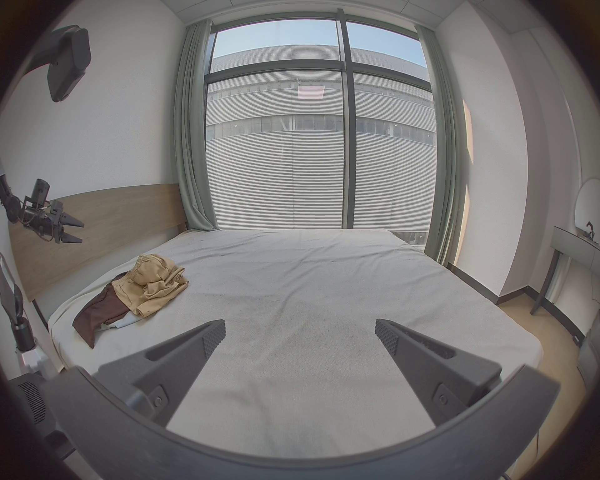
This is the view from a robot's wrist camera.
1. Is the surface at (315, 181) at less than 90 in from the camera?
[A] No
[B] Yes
[B] Yes
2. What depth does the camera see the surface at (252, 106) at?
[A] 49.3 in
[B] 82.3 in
[A] 49.3 in
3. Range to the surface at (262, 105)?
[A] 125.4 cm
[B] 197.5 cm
[A] 125.4 cm
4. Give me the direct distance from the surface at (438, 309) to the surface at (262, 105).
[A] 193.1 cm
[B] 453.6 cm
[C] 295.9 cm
[A] 193.1 cm
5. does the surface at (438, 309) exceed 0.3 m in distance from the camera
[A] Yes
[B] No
[A] Yes
